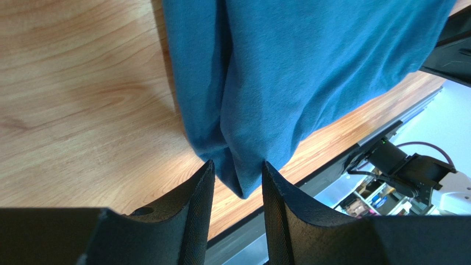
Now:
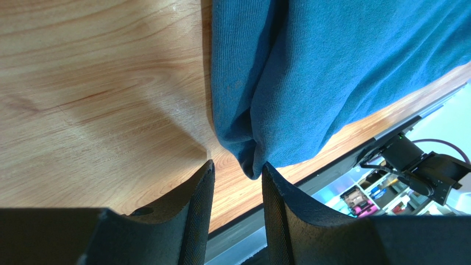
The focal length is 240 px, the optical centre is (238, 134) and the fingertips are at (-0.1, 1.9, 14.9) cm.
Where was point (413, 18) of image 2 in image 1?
[352, 33]
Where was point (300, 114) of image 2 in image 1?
[264, 121]
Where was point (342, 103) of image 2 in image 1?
[301, 108]
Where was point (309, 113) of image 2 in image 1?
[273, 120]
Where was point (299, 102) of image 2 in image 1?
[260, 110]
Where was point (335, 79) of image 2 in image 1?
[286, 87]
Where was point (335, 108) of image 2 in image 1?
[295, 113]
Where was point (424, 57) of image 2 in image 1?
[378, 65]
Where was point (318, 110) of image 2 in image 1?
[281, 117]
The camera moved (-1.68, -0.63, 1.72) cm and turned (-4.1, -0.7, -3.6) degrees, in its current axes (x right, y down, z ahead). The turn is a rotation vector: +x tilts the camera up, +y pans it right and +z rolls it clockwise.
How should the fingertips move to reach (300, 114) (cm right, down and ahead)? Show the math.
Match in image 1: (264, 121)
Lens distortion: small
Corrected for the turn = (264, 121) rotated by (4.1, 0.7, 3.6) degrees = (268, 105)
Shift in x = 268 - 300 = -32 px
Pixels from centre = 268 - 238 = 30 px
Depth = (focal length * move right - pixels from centre * move ahead) / shift = (240 * (-1.68) - 30 * 1.72) / (-32) = (-403.2 - 51.6) / (-32) = -454.8 / (-32) = 14.2 cm
Right of the camera = (x - centre x) * depth / focal length = (300 - 238) * 14.2 / 240 = 3.7 cm
Down from the camera = (y - centre y) * depth / focal length = (114 - 134) * 14.2 / 240 = -1.2 cm
Offset = (right, down, depth) - fingertips = (3.7, -1.2, 14.2) - (-0.1, 1.9, 14.9) = (3.8, -3.1, -0.7) cm
Would the fingertips close on that exact spot? no
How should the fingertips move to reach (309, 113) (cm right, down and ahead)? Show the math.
Match in image 1: (273, 120)
Lens distortion: small
Corrected for the turn = (273, 120) rotated by (4.1, 0.7, 3.6) degrees = (278, 105)
Shift in x = 278 - 309 = -31 px
Pixels from centre = 278 - 238 = 40 px
Depth = (focal length * move right - pixels from centre * move ahead) / shift = (240 * (-1.68) - 40 * 1.72) / (-31) = (-403.2 - 68.8) / (-31) = -472 / (-31) = 15.2 cm
Right of the camera = (x - centre x) * depth / focal length = (309 - 238) * 15.2 / 240 = 4.5 cm
Down from the camera = (y - centre y) * depth / focal length = (113 - 134) * 15.2 / 240 = -1.3 cm
Offset = (right, down, depth) - fingertips = (4.5, -1.3, 15.2) - (-0.1, 1.9, 14.9) = (4.6, -3.2, 0.3) cm
Would the fingertips close on that exact spot? no
